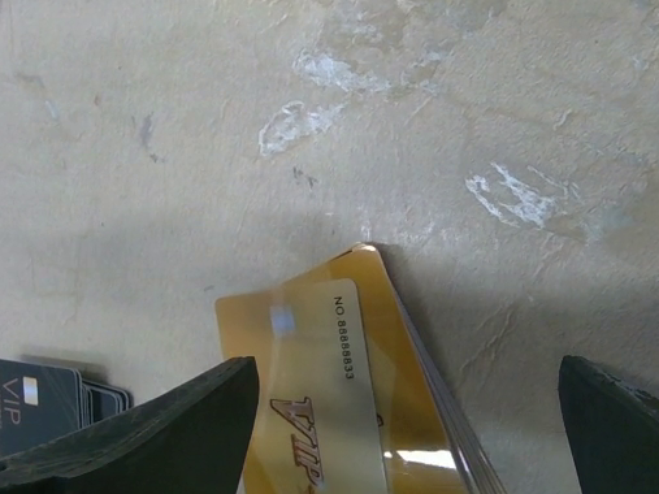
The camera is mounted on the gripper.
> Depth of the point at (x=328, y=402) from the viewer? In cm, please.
17.2 centimeters
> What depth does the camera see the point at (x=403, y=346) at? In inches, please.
6.2 inches
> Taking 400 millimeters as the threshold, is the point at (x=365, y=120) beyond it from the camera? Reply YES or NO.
NO
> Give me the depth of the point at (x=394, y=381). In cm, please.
16.0 centimeters
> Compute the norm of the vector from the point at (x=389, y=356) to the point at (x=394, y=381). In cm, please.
0.7 centimeters
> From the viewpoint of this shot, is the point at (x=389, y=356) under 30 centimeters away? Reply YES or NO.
YES
